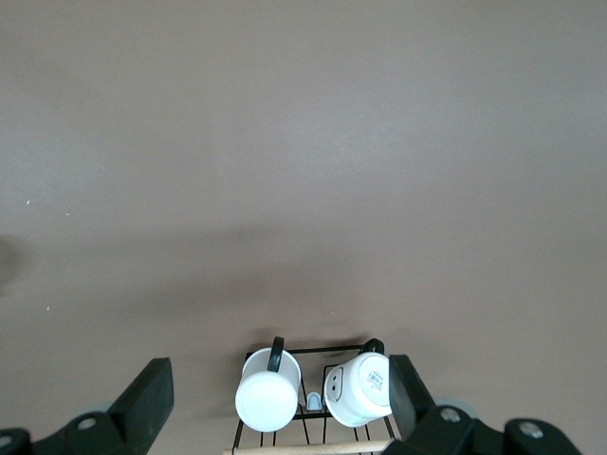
(1) Which is nearer to us in this shot, the spot at pixel column 433, row 108 or the spot at pixel column 499, row 411?
Solution: the spot at pixel column 433, row 108
(2) Please determine how far apart the spot at pixel column 433, row 108 and the spot at pixel column 499, row 411 are.
Solution: 567 millimetres
(3) How much distance separates the camera from the spot at pixel column 342, row 61?
Solution: 577 millimetres
(4) Distance between the spot at pixel column 342, row 61 and the spot at pixel column 130, row 123 please
Solution: 355 millimetres
(5) What's the depth to the spot at pixel column 130, row 123?
Solution: 589 millimetres
(6) Tell me the distance from the viewpoint to the spot at pixel column 577, row 202.
Solution: 618 millimetres
(7) Could you estimate how far the spot at pixel column 493, row 129 is from the camera?
Solution: 597 millimetres
